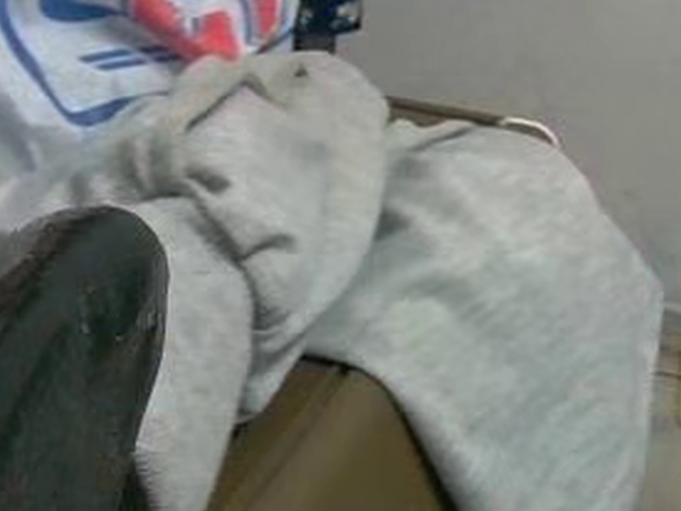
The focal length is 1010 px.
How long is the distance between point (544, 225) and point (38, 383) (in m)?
0.302

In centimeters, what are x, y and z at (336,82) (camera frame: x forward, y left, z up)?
(35.1, 0.1, 6.1)

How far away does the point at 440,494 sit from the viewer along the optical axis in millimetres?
301

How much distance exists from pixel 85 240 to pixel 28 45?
0.248 m

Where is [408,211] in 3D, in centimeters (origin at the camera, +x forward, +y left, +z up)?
(33.2, -2.3, 1.5)

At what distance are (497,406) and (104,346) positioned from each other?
0.239 metres

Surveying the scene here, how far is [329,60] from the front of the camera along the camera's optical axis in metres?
0.390

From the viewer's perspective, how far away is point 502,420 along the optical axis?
0.313m

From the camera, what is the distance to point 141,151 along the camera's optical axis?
8.40 inches

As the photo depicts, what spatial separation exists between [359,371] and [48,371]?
8.44 inches

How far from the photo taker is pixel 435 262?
12.49 inches

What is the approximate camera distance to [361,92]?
14.68 inches

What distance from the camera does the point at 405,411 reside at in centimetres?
28.7

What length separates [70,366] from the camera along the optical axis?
3.09 inches

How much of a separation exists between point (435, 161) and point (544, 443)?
104mm

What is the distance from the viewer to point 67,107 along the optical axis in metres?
0.320

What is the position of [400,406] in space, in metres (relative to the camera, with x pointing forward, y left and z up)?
(0.286, -0.018, -0.043)
